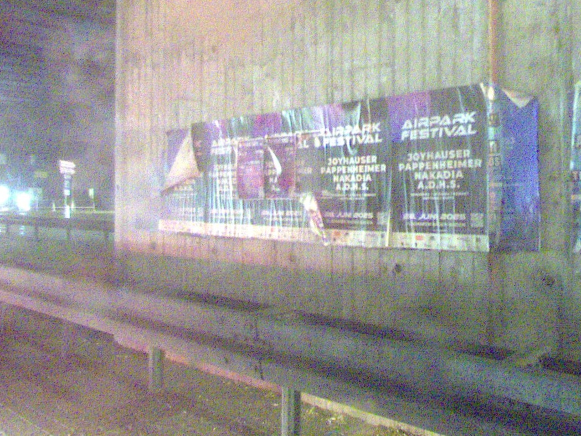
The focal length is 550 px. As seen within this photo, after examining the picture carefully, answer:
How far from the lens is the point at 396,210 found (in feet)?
10.0

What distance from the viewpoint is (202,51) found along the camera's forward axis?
4263mm

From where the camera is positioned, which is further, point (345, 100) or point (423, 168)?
point (345, 100)

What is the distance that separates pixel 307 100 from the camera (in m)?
3.49

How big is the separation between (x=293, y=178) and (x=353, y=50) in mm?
883

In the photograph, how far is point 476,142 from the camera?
2.68m

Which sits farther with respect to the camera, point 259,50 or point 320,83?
point 259,50

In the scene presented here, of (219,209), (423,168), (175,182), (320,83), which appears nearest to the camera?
(423,168)

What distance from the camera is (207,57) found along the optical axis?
4172 mm

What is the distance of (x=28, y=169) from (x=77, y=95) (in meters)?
44.2

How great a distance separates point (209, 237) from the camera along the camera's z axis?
4.25 m

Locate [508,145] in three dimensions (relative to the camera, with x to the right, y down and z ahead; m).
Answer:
(1.08, -0.35, 2.64)

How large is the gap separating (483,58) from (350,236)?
1231 mm

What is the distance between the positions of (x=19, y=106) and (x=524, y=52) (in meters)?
22.8

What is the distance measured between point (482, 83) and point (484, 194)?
0.55 meters

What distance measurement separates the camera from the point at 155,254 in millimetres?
4702

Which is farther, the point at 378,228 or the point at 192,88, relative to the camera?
the point at 192,88

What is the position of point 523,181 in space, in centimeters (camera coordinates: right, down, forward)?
(114, -17, 261)

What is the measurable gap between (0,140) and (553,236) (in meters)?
65.3

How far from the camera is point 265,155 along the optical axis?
381 centimetres

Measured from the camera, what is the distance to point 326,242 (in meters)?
3.42

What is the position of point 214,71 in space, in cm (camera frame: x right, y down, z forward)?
(-56, -107, 417)

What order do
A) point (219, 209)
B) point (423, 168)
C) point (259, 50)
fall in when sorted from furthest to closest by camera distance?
point (219, 209), point (259, 50), point (423, 168)
